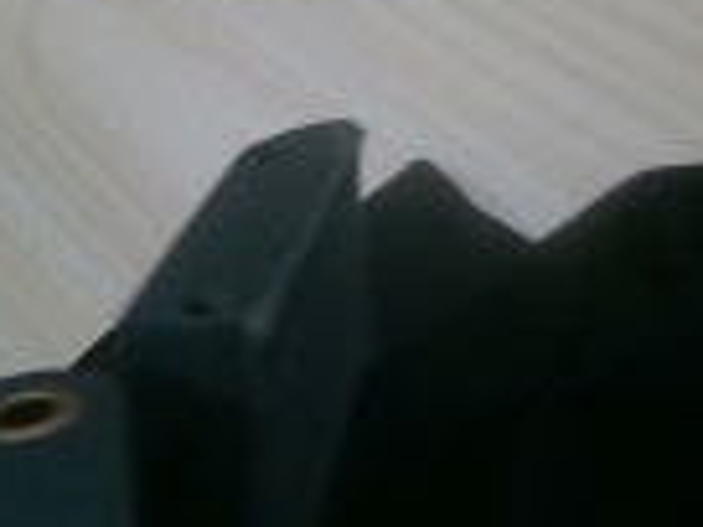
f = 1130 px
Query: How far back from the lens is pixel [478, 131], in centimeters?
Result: around 21.9 cm
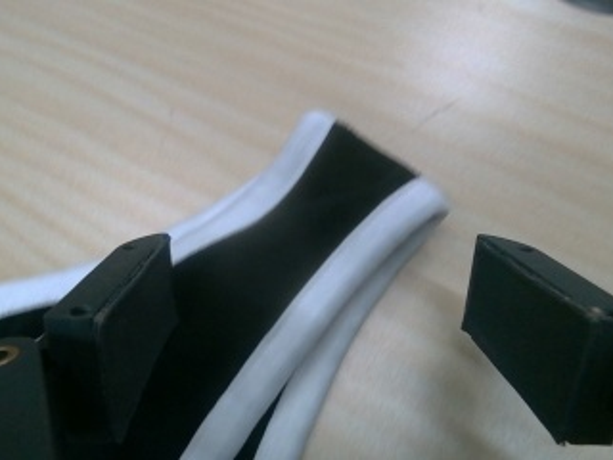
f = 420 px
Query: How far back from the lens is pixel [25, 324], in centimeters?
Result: around 9.7 cm
